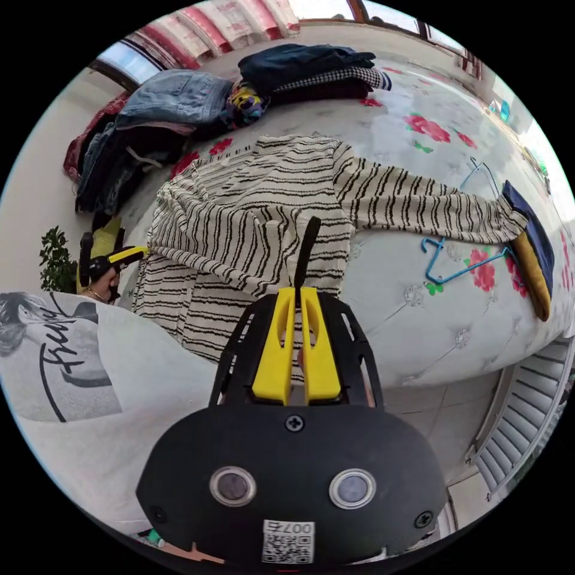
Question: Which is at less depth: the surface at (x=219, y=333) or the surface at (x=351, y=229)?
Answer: The surface at (x=351, y=229).

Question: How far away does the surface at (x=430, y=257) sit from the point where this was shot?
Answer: 191 millimetres.

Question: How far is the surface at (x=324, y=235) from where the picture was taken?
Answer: 228 millimetres.

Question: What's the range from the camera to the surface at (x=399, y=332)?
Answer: 191 millimetres.

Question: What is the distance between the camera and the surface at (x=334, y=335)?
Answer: 80 millimetres.

